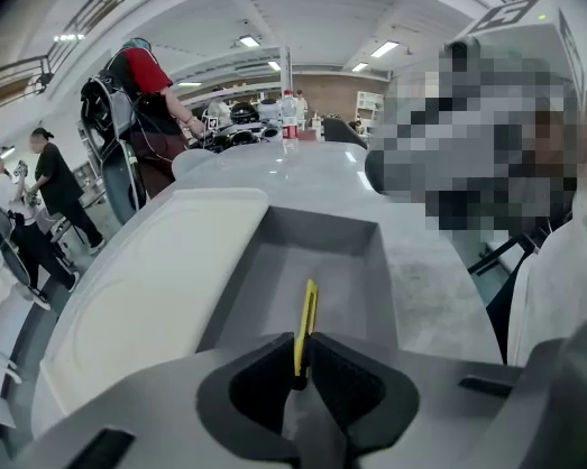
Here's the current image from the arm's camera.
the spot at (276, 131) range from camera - 195.5cm
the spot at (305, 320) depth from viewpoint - 14.1cm
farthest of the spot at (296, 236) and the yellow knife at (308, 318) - The spot at (296, 236)
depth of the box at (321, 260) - 20.2cm
